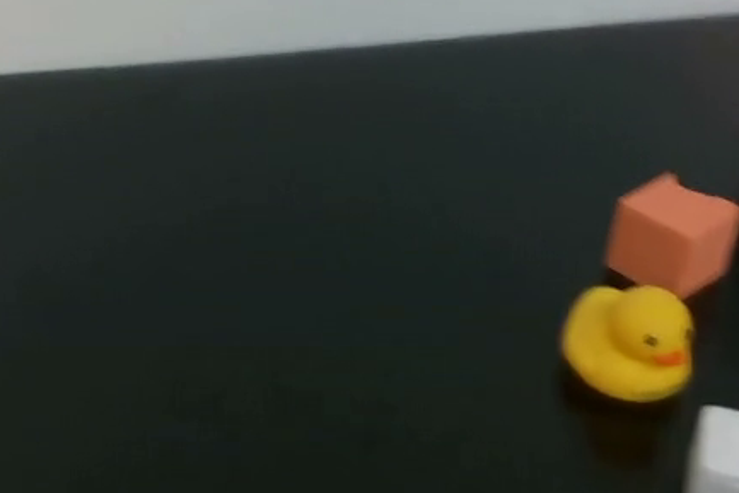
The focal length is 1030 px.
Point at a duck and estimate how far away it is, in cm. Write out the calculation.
Pixel: (625, 338)
Endpoints: (627, 289), (627, 400)
Apparent span = 400 - 289 = 111 px
True span ≈ 4.6 cm
Distance = focal length × true span / apparent span = 1030 × 4.6 / 111 = 42.7 cm
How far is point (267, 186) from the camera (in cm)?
55.4
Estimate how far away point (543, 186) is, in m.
0.546
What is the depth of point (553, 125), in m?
0.594
